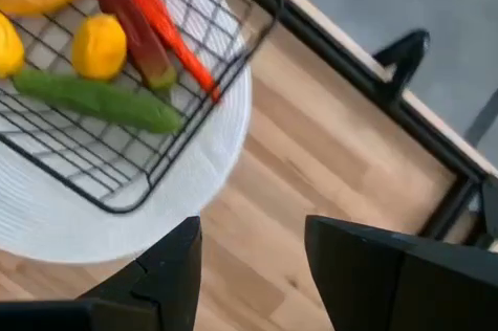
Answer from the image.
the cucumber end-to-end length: 17 cm
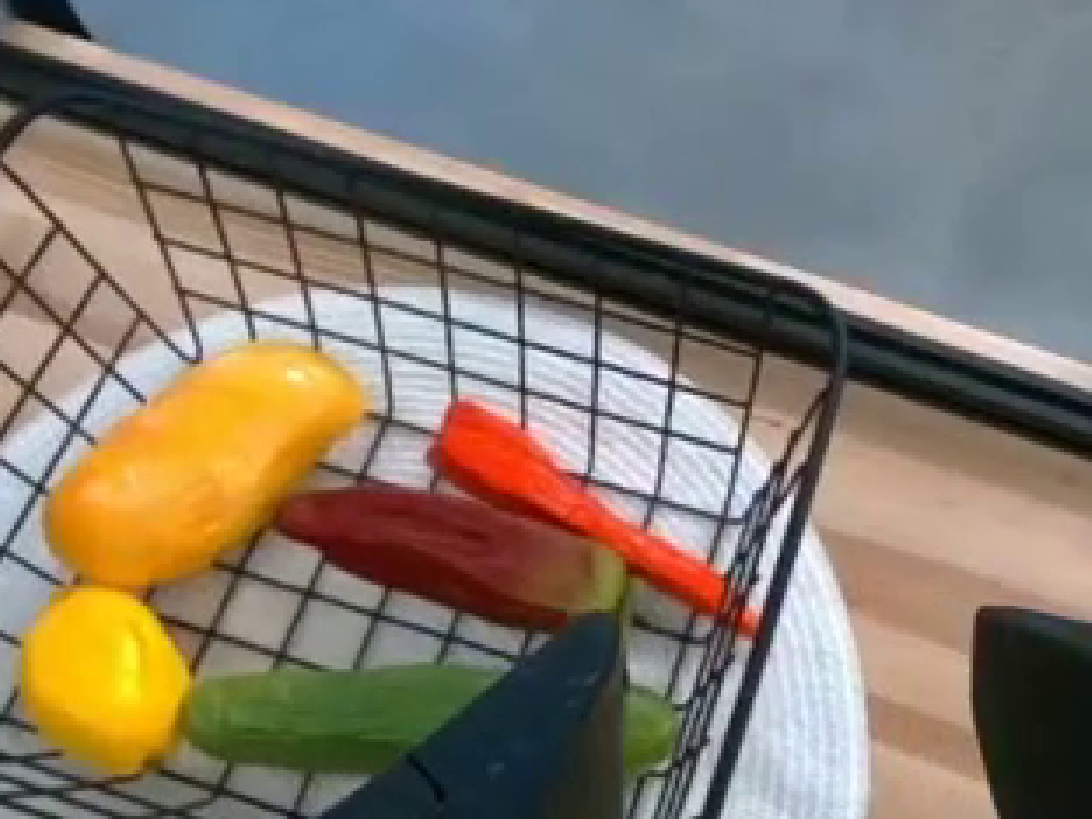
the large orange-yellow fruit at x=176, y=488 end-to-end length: 11 cm
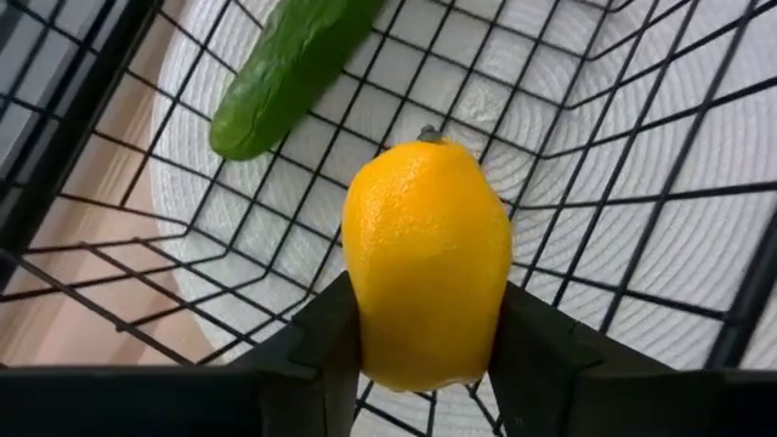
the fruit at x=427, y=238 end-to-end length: 6 cm
